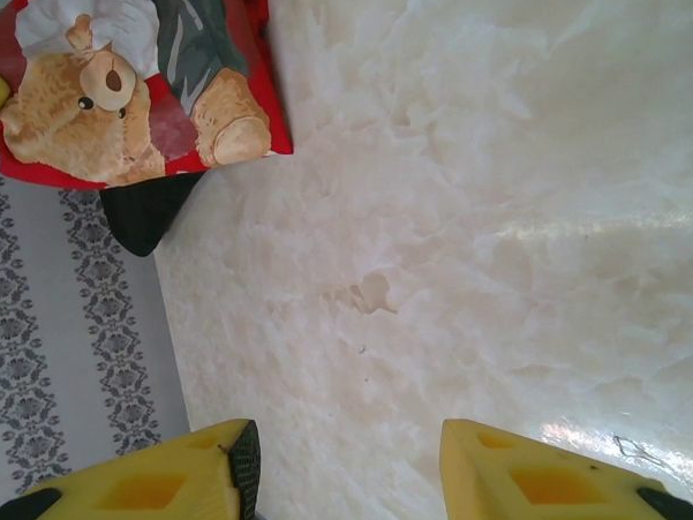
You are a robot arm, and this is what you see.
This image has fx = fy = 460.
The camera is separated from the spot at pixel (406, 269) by 10.4 in.
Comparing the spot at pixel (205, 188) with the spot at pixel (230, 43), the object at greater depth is the spot at pixel (205, 188).
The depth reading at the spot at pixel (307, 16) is 11.7 in.
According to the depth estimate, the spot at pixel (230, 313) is 19.5 in from the camera.
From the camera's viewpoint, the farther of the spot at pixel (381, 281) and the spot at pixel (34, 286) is the spot at pixel (34, 286).
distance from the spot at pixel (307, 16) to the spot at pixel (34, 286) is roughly 23.6 in
